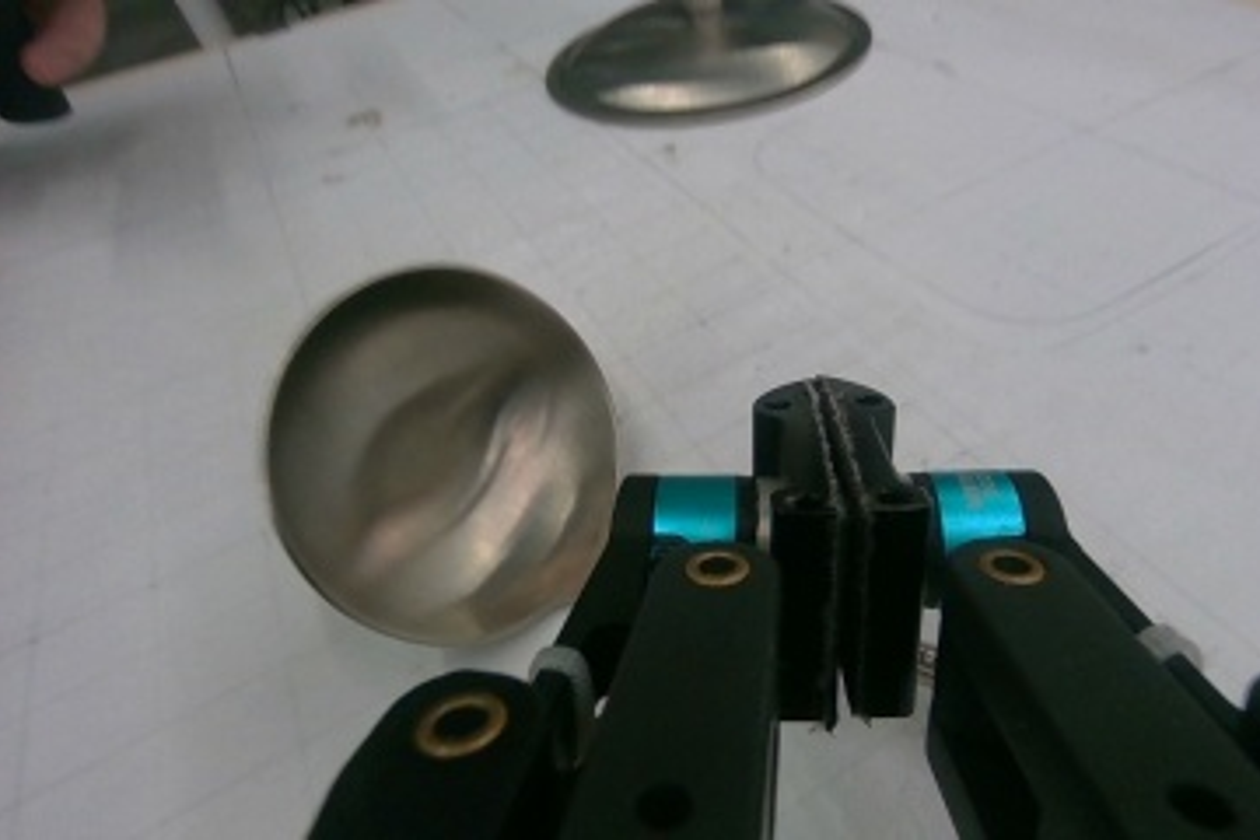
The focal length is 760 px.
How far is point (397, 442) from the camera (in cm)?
13.8
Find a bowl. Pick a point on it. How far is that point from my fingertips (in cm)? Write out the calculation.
Where the fingertips would meet: at (798, 463), depth ~ 11.2 cm
Bowl: at (442, 453), depth ~ 14.4 cm
Forward = object depth - fingertip depth = 14.4 - 11.2 = 3.2 cm
Right of the fingertips ~ -6.5 cm
Down from the fingertips ~ 0.0 cm
Distance = sqrt(forward**2 + right**2 + down**2) = sqrt(3.2**2 + (-6.5)**2 + 0.0**2) = 7.2 cm
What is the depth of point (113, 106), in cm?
39.7
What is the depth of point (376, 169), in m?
0.305
